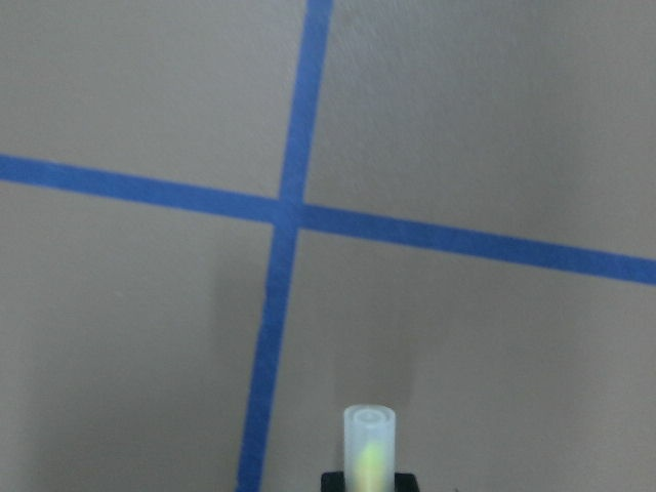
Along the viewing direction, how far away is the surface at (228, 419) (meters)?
0.191 m
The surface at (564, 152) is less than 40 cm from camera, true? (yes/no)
Yes
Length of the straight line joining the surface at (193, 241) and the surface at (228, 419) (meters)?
0.073 m
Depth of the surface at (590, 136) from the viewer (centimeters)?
18.9 cm
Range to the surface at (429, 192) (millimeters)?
189 mm
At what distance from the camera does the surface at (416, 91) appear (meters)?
0.188 m
